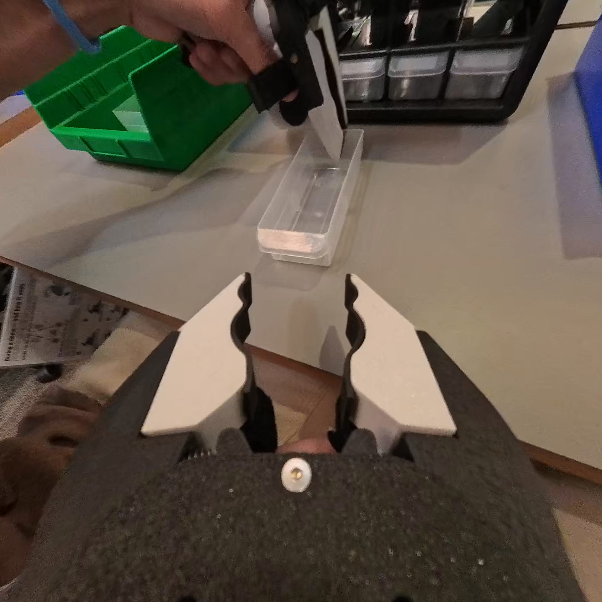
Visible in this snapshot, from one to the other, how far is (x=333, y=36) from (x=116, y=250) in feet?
0.943

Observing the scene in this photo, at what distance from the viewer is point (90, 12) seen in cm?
18.0

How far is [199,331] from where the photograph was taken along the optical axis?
0.301ft

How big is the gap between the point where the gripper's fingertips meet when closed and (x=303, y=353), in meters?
0.056

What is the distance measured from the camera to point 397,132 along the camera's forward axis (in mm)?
298

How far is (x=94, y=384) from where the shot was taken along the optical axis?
22.5 centimetres

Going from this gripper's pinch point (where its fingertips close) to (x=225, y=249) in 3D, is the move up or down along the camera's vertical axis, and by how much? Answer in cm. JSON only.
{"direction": "up", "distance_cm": 3.4}

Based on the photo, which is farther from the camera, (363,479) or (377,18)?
(377,18)

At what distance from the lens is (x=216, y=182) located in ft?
1.009

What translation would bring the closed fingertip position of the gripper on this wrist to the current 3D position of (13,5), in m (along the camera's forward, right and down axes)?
(0.013, -0.187, -0.178)

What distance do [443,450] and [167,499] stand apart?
58 mm

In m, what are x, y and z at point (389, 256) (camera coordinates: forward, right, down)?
(0.206, 0.072, -0.037)

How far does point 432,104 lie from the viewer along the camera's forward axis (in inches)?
10.97

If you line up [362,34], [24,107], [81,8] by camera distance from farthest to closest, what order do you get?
[24,107] → [362,34] → [81,8]

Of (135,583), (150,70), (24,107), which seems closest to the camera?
(135,583)

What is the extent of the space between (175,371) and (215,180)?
11.68 inches

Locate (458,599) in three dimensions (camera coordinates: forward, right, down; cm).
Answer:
(3.6, 2.3, 4.3)

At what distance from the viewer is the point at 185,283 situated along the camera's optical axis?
228 millimetres

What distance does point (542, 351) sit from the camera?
151 millimetres

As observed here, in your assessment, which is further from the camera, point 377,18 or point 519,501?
point 377,18

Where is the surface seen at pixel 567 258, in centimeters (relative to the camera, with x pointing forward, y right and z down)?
(17.9, 18.9, -3.0)

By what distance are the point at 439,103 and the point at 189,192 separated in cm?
30.1

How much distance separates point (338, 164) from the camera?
273mm

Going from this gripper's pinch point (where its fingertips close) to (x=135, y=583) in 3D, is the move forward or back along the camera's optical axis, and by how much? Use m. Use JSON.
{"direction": "back", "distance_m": 0.115}

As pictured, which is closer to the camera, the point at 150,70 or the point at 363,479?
the point at 363,479

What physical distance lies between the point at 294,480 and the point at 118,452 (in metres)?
0.040

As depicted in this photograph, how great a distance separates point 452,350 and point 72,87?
56.3cm
